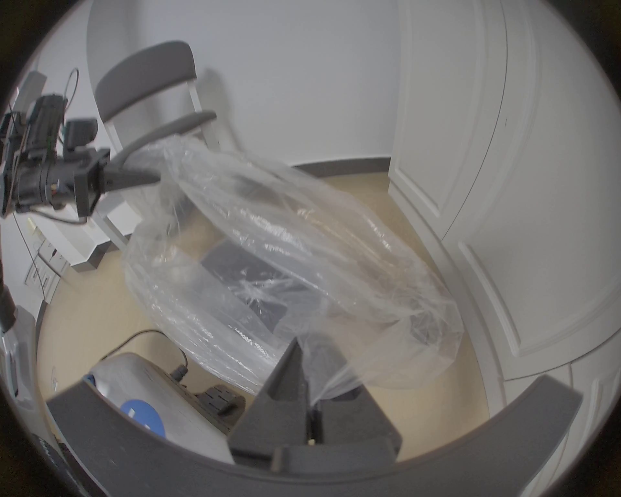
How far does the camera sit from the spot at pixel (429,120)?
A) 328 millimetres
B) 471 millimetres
A
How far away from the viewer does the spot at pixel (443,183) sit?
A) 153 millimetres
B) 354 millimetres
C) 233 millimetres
B
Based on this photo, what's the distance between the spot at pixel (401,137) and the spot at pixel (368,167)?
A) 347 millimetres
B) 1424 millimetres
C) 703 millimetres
A
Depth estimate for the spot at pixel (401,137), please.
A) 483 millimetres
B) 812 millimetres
A
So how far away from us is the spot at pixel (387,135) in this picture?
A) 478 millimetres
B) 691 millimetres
B
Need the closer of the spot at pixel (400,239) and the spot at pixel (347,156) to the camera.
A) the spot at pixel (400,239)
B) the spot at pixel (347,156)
A
